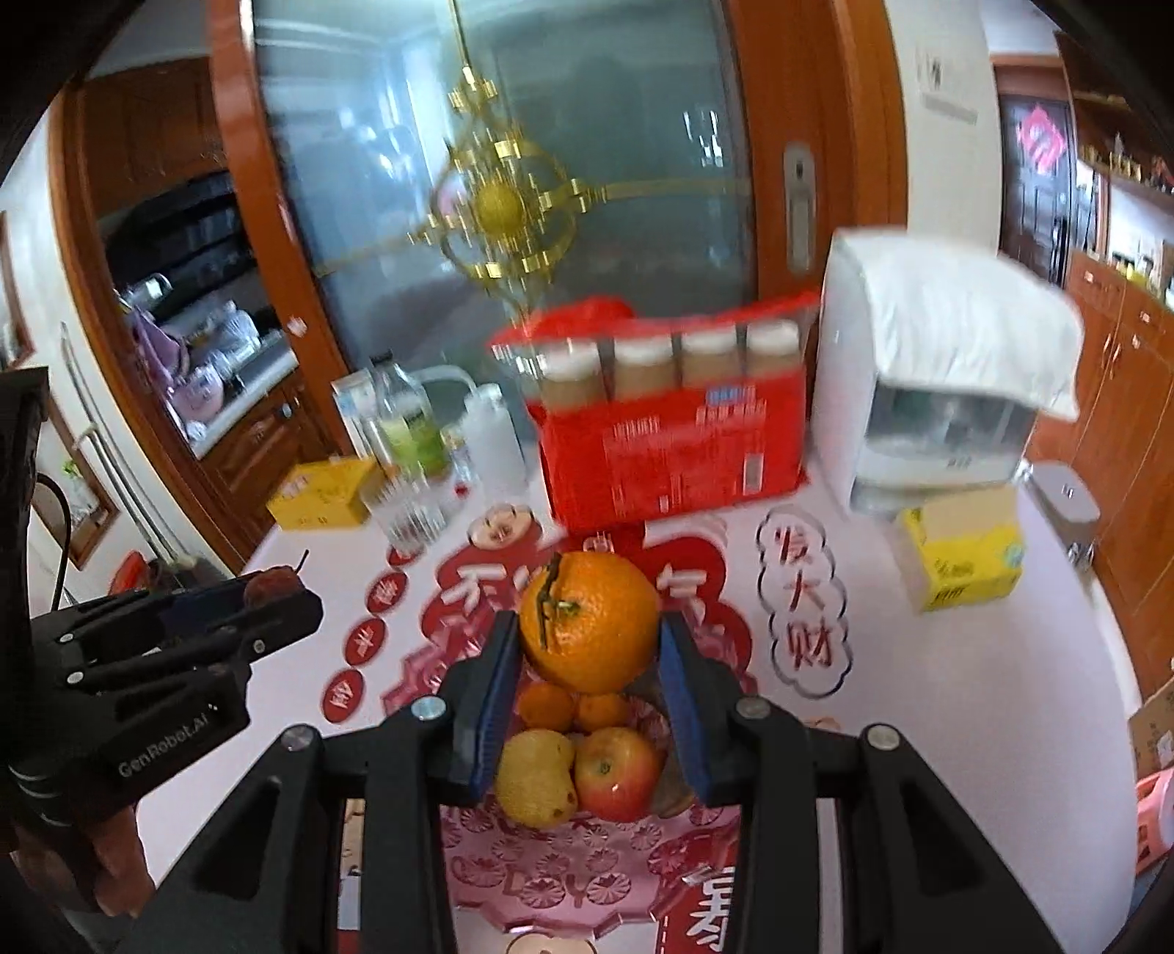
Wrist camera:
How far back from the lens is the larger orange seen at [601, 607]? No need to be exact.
0.10 meters.
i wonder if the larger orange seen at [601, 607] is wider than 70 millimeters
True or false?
False.
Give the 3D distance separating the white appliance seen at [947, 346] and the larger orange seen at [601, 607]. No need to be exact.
0.36 meters.
